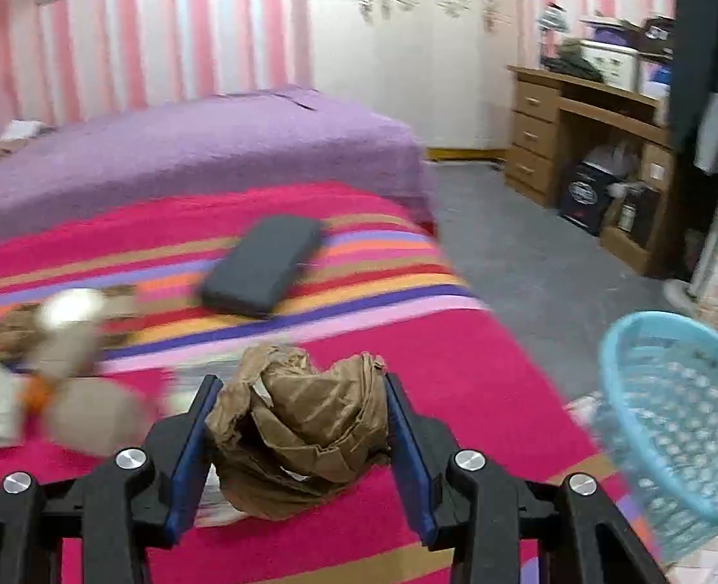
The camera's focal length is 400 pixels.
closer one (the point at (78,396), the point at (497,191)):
The point at (78,396)
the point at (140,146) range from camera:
102.0 centimetres
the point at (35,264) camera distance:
34.3 centimetres
